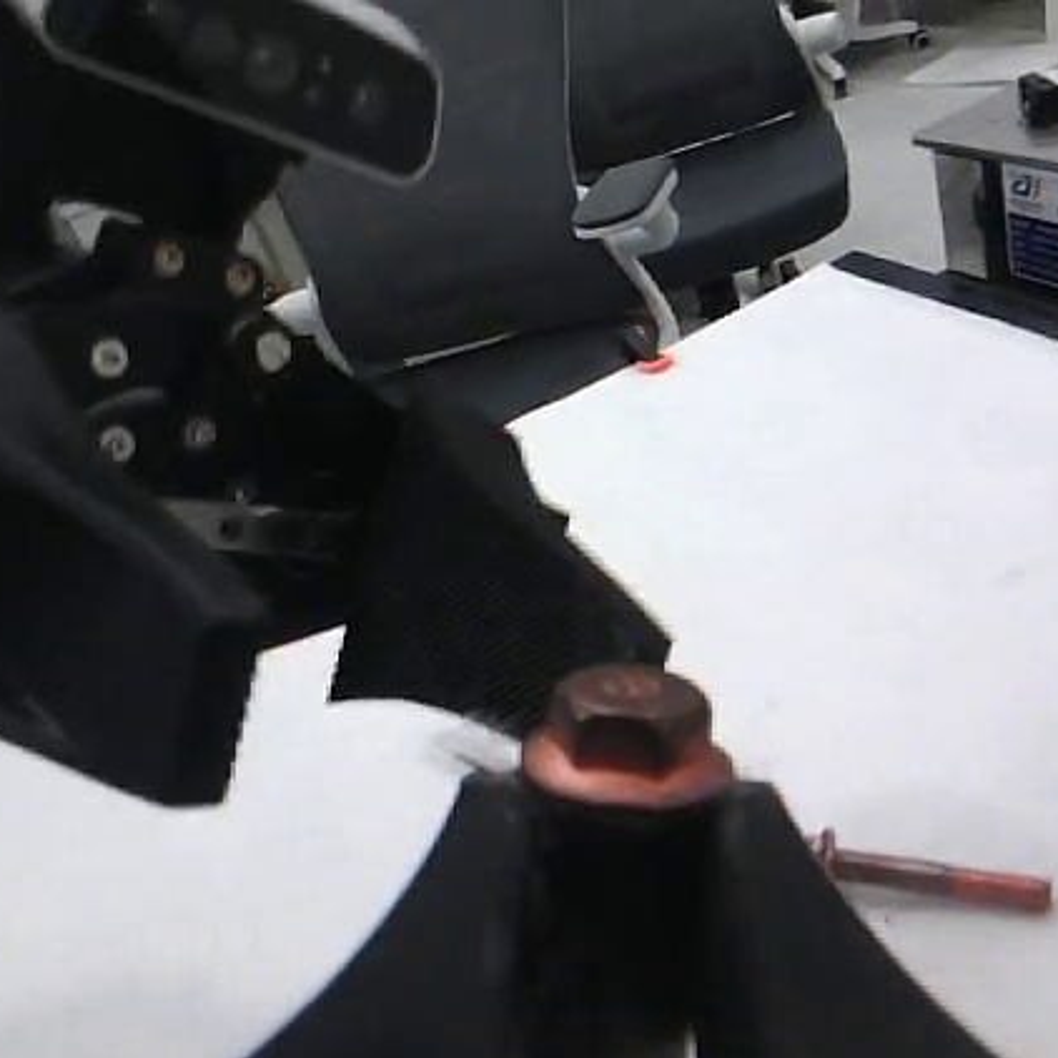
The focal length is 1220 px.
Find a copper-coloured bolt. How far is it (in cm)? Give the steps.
Position in the image: (623, 740)
Edge pixels: (532, 737), (710, 737)
Size in pixels = 710 - 532 = 178 px
Physical size ~ 1.7 cm
Depth = focal length * physical size / size in pixels = 1220 * 1.7 / 178 = 11.7 cm
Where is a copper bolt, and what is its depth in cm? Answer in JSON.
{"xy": [1014, 891], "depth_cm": 35.8}
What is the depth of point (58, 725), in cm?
15.4
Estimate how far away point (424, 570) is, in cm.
21.6
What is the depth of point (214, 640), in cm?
14.0
